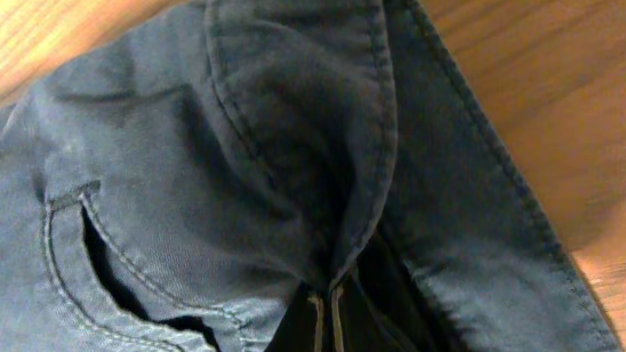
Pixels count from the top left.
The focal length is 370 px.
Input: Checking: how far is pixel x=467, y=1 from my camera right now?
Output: 4.0in
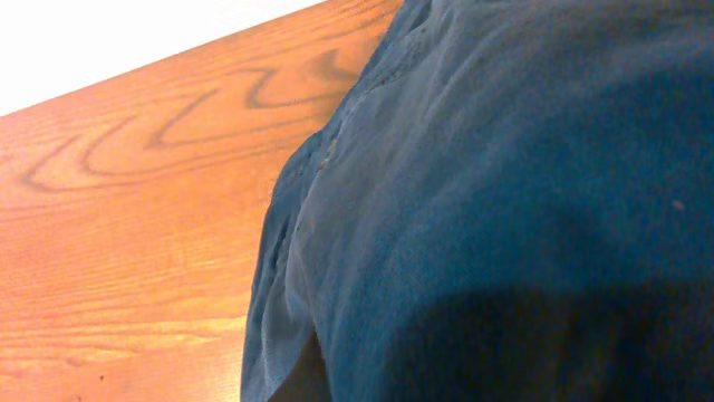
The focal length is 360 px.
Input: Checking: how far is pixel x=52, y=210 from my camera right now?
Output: 18.4in
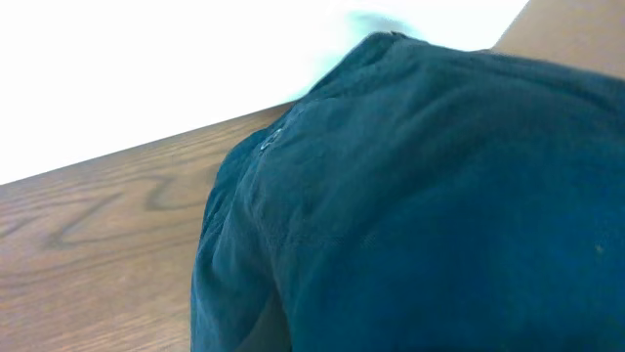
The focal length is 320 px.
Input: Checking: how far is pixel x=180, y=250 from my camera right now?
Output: 16.3in
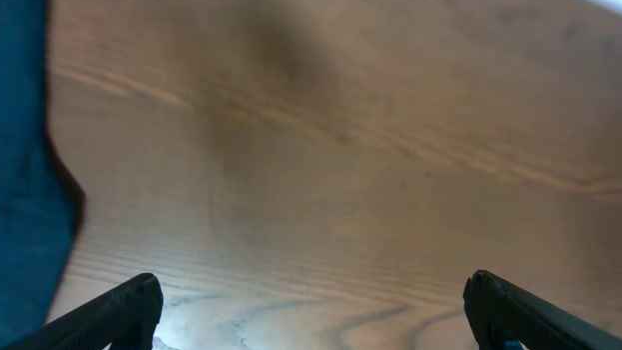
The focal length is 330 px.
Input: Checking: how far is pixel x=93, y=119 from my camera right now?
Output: 12.4in
